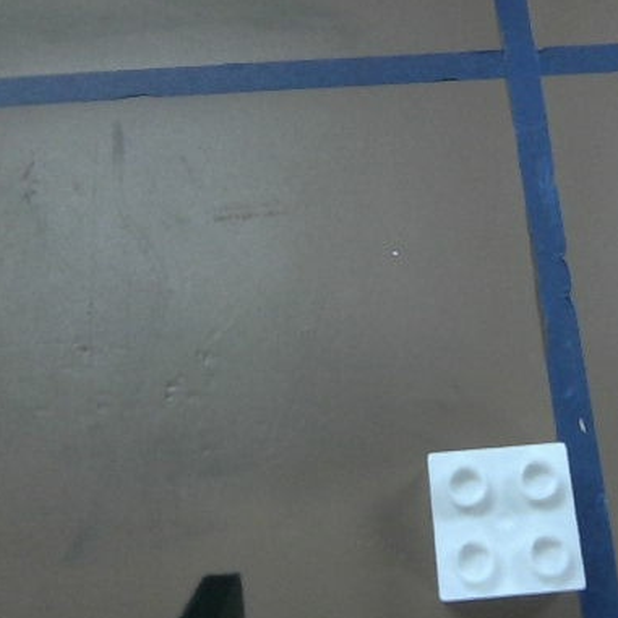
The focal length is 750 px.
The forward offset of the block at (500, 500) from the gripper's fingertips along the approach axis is 0.9cm.
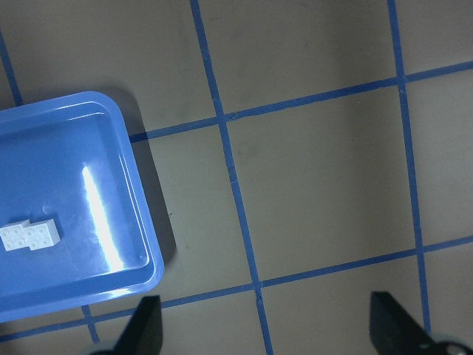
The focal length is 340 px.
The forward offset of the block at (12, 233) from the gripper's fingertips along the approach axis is 28.1cm.
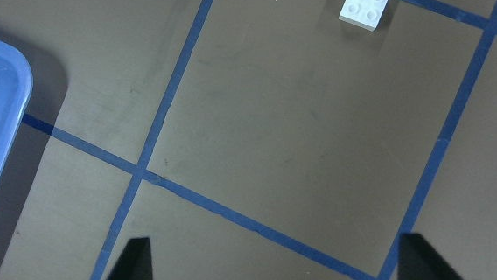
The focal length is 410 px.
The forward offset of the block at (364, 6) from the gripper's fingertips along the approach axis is 19.1cm.
